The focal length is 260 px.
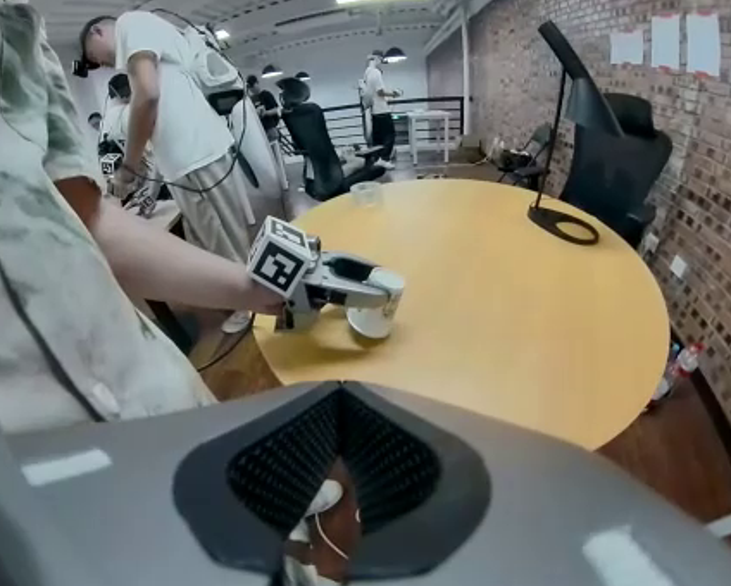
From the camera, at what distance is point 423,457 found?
0.234 feet

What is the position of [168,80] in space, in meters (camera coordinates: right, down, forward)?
(-0.655, -0.684, 0.548)

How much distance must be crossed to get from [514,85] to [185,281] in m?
3.468

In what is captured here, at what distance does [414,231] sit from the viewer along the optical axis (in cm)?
65.3

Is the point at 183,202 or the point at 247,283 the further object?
the point at 183,202

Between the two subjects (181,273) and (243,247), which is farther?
(243,247)

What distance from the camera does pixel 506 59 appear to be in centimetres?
208.2

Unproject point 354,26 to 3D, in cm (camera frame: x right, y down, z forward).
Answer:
(-12.8, -451.9, 308.7)

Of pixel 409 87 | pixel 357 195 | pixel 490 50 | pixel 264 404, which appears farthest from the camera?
pixel 409 87

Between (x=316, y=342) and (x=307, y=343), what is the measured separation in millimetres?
14

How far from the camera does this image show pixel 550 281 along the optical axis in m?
0.463

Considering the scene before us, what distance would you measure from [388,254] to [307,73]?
492.4 cm

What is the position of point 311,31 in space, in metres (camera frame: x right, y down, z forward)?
(-0.890, -4.448, 3.085)

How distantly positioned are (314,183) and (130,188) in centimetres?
114.0

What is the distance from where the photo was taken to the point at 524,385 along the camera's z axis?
0.322 metres

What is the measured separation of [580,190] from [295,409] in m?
1.574

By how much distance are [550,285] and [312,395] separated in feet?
1.716

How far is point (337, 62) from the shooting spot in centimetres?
348.1

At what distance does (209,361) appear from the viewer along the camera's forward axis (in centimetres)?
123.2

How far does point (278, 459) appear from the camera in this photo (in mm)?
77

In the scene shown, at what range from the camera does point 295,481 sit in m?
0.085

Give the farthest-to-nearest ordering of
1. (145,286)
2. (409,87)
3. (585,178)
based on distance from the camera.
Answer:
(409,87) → (585,178) → (145,286)

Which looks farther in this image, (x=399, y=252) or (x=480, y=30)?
(x=480, y=30)
